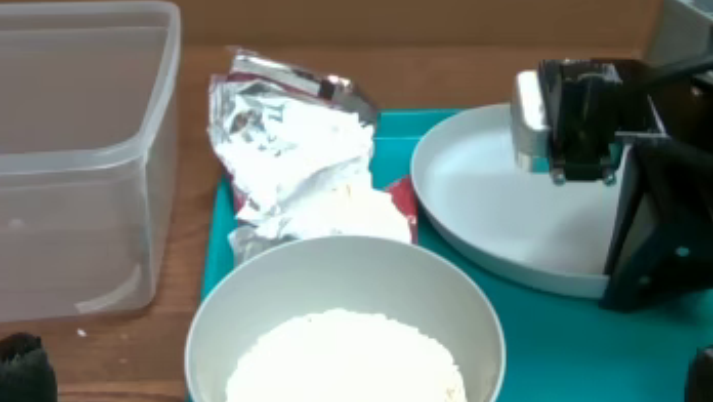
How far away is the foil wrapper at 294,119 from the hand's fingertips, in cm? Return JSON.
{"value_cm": 29.9}

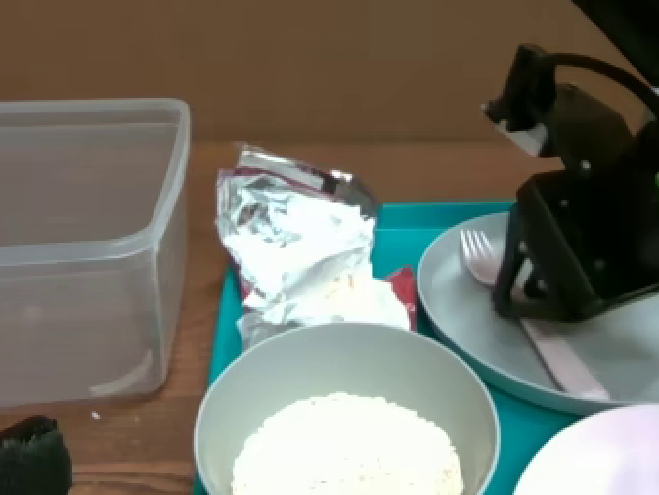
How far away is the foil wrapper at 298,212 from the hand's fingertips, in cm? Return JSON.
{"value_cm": 29.9}

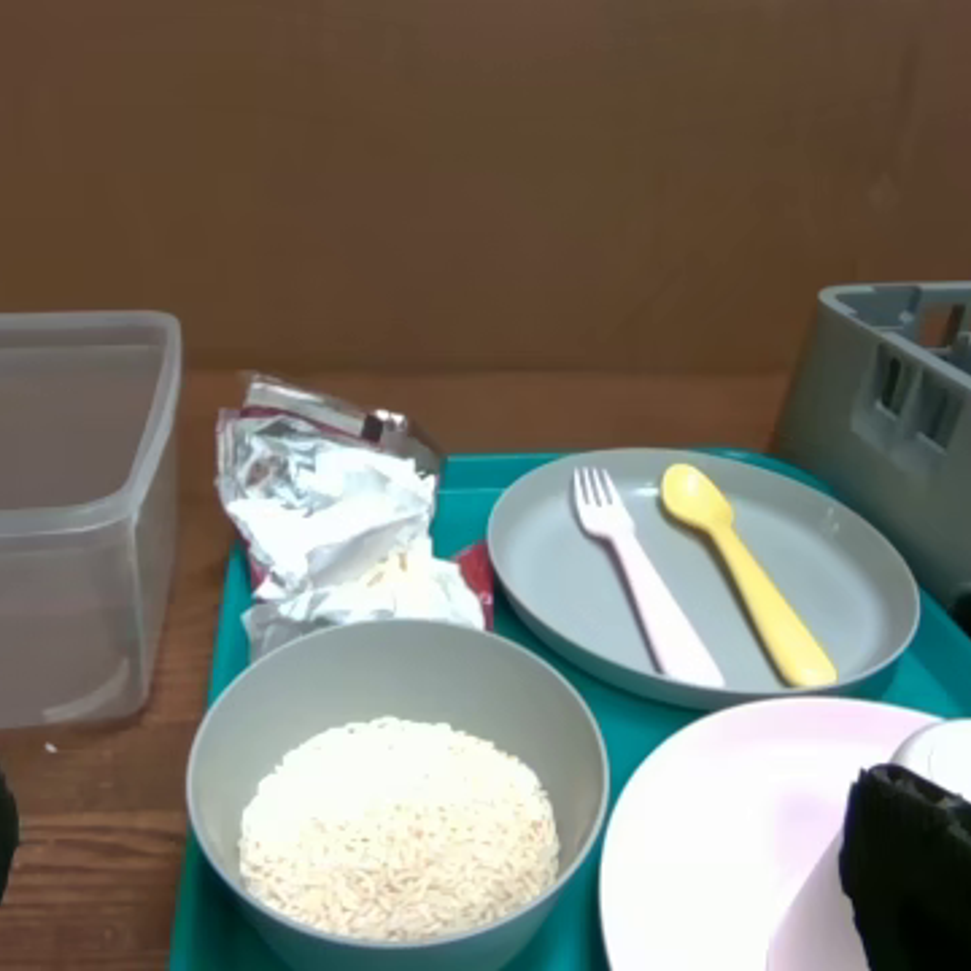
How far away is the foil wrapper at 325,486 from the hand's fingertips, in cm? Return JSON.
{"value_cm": 29.3}

